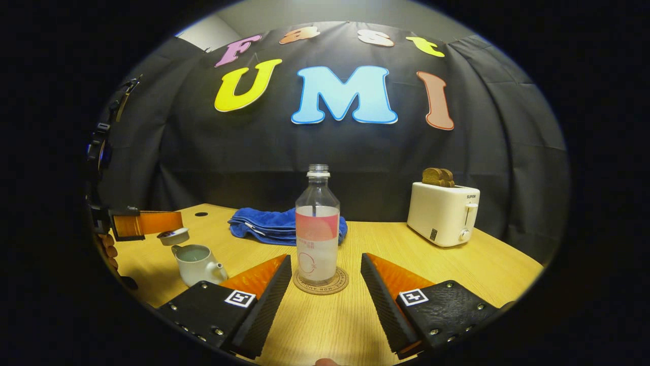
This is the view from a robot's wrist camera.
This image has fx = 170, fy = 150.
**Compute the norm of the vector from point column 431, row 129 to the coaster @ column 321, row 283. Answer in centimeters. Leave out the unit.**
58.7

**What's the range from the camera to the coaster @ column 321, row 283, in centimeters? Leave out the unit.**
19.5

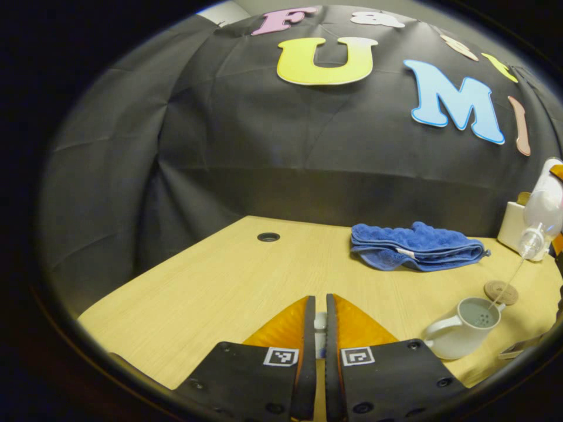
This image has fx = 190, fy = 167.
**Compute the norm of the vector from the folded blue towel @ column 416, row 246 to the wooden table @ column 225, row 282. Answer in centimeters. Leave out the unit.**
39.4

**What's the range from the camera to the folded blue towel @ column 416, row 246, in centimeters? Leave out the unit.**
32.9

